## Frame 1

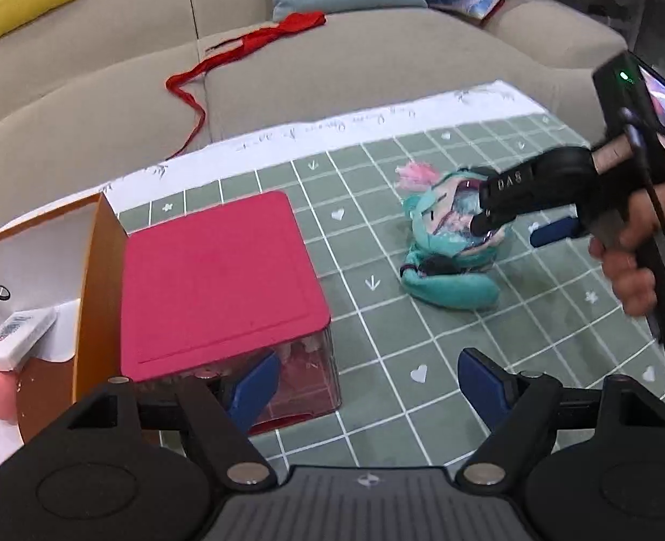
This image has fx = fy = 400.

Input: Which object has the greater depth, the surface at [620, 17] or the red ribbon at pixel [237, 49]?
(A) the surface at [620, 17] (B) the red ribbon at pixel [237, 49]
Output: A
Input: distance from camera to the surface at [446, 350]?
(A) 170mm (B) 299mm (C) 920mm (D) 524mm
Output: B
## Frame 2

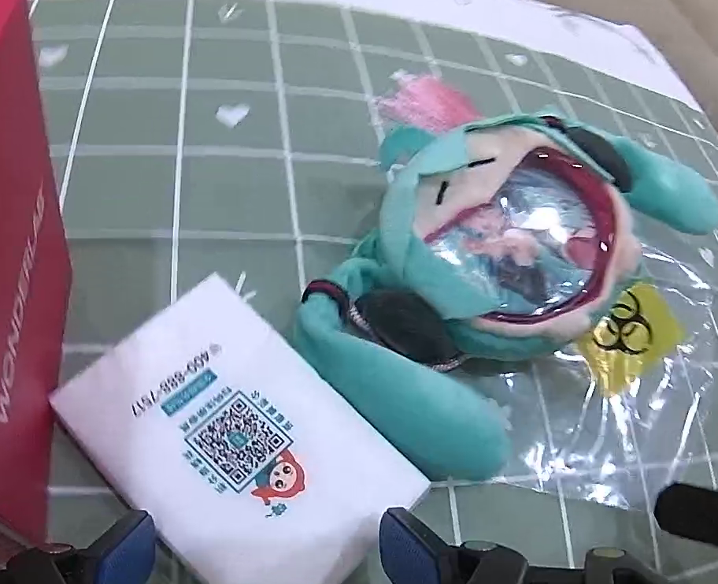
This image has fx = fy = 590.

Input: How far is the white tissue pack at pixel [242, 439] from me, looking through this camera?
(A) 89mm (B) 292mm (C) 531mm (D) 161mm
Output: D
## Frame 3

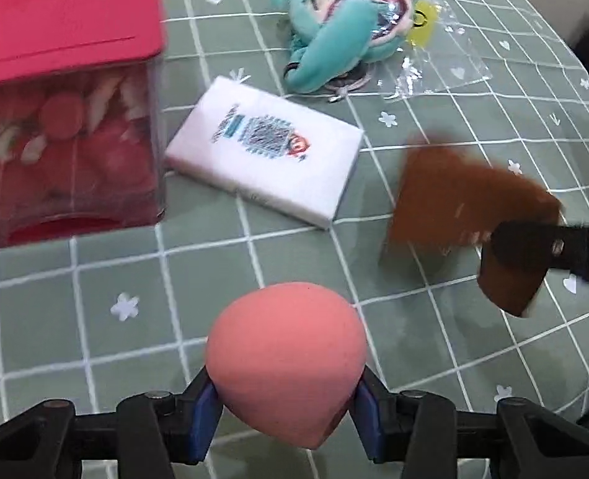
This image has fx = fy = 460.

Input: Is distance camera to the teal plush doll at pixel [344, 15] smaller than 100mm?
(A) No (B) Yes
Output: A
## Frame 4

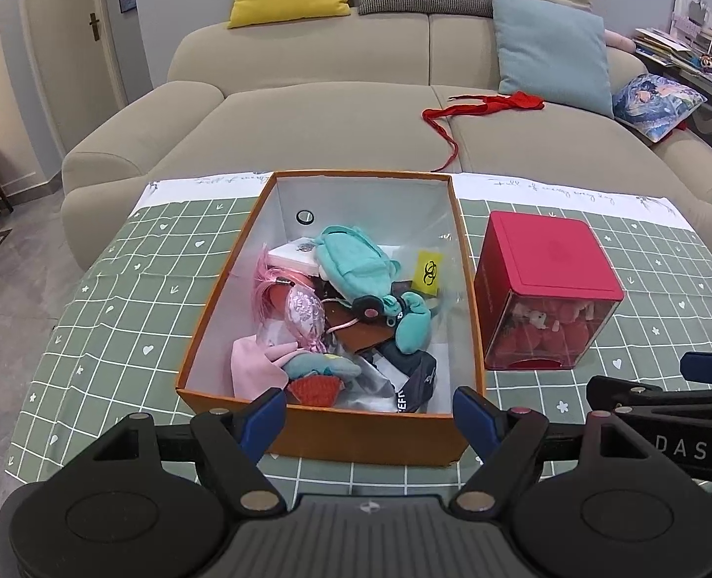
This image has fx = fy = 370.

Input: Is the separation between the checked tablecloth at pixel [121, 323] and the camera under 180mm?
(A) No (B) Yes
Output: A
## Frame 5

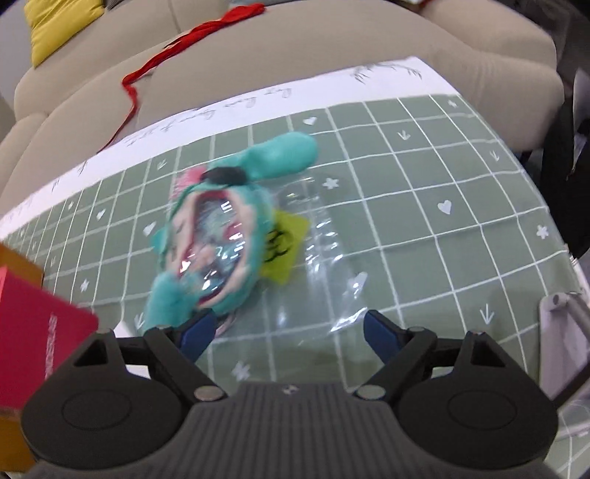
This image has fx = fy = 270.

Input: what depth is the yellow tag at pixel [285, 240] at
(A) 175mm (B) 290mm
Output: A
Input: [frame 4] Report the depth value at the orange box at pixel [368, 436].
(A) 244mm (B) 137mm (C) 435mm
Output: A
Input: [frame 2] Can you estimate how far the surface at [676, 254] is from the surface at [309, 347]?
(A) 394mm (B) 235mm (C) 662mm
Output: B
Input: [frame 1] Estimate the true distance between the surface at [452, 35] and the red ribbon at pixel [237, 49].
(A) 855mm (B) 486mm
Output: B
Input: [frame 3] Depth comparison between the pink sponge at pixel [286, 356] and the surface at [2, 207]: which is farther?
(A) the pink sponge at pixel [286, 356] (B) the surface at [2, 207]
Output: B
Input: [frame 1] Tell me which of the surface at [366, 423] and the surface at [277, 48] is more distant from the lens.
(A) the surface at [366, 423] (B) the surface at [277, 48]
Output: B
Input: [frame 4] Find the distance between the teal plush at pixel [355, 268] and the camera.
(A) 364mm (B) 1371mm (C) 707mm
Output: A
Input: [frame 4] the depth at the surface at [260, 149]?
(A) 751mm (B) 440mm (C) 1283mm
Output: A
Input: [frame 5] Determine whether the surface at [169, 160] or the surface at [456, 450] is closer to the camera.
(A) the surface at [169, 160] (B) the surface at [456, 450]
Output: B
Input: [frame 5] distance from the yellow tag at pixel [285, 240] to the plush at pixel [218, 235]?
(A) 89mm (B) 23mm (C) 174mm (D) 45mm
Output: D
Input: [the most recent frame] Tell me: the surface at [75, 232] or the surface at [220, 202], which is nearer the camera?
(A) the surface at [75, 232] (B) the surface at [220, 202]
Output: B
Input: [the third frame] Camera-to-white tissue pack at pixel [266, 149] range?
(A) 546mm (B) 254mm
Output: B
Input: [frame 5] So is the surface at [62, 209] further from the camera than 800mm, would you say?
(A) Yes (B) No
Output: B
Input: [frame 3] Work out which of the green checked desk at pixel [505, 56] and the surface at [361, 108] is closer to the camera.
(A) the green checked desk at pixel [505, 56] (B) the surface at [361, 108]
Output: B
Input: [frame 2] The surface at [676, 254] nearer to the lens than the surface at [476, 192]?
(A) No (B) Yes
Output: A
